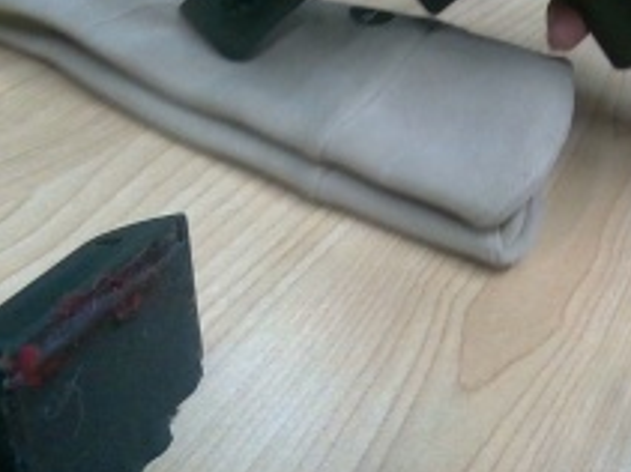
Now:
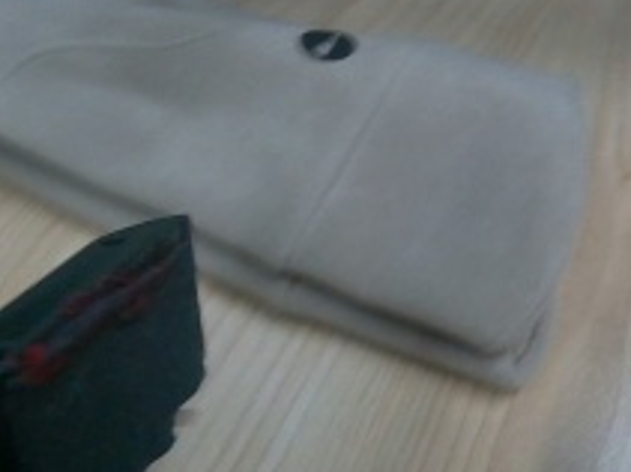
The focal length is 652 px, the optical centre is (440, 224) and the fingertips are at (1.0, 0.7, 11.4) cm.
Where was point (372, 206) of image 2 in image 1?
[396, 117]
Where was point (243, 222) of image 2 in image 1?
[290, 122]
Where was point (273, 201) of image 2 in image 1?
[317, 111]
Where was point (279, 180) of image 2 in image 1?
[324, 98]
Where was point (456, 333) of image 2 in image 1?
[456, 207]
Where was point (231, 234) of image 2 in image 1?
[280, 130]
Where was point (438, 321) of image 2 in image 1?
[442, 196]
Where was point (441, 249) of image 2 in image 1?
[449, 148]
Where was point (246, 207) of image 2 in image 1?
[295, 112]
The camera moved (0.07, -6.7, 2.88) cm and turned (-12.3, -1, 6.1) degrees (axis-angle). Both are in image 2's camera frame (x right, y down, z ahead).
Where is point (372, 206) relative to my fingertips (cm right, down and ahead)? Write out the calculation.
Same point in image 1: (396, 117)
Lens distortion: small
Corrected for the turn = (396, 117) rotated by (12.3, 1, -6.1) degrees = (386, -29)
Parallax in y = -29 - 206 = -235 px
Pixels from centre = -29 - 224 = -253 px
Depth = (focal length * move down - pixels from centre * move ahead) / parallax = (652 * (-6.7) - (-253) * 2.88) / (-235) = (-4368.4 - (-728.64)) / (-235) = -3639.76 / (-235) = 15.5 cm
Right of the camera = (x - centre x) * depth / focal length = (372 - 440) * 15.5 / 652 = -1.6 cm
Down from the camera = (y - centre y) * depth / focal length = (206 - 224) * 15.5 / 652 = -0.4 cm
Offset = (right, down, depth) - fingertips = (-1.6, -0.4, 15.5) - (1.0, 0.7, 11.4) = (-2.6, -1.1, 4.1) cm
Between the fingers? no
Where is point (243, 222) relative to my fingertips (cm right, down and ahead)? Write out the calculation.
Same point in image 1: (290, 122)
Lens distortion: small
Corrected for the turn = (290, 122) rotated by (12.3, 1, -6.1) degrees = (276, -10)
Parallax in y = -10 - 222 = -232 px
Pixels from centre = -10 - 224 = -234 px
Depth = (focal length * move down - pixels from centre * move ahead) / parallax = (652 * (-6.7) - (-234) * 2.88) / (-232) = (-4368.4 - (-673.92)) / (-232) = -3694.48 / (-232) = 15.9 cm
Right of the camera = (x - centre x) * depth / focal length = (243 - 440) * 15.9 / 652 = -4.8 cm
Down from the camera = (y - centre y) * depth / focal length = (222 - 224) * 15.9 / 652 = 0.0 cm
Offset = (right, down, depth) - fingertips = (-4.8, 0.0, 15.9) - (1.0, 0.7, 11.4) = (-5.8, -0.7, 4.5) cm
Between the fingers? no
